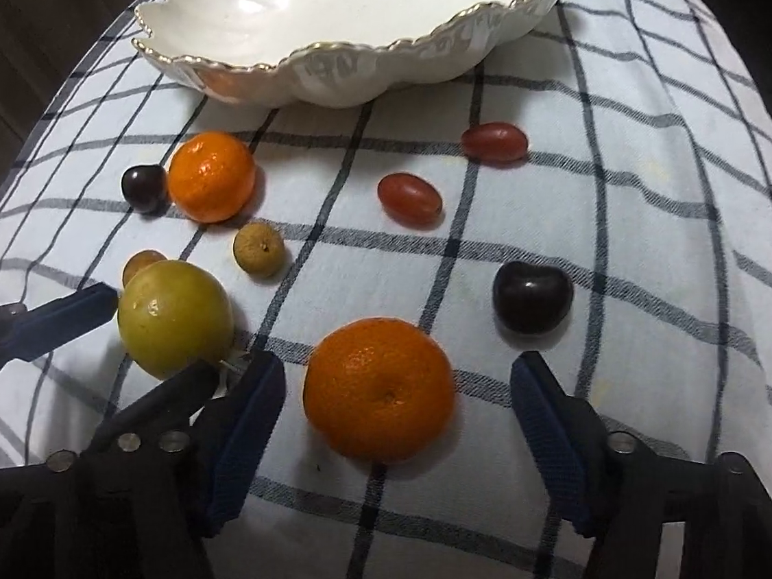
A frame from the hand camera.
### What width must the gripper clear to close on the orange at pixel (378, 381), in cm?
4.4 centimeters

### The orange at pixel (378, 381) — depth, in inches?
4.4 inches

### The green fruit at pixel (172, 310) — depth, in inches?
5.1 inches

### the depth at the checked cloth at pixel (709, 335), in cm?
12.7 centimeters

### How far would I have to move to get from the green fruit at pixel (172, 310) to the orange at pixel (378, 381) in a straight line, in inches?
3.0 inches

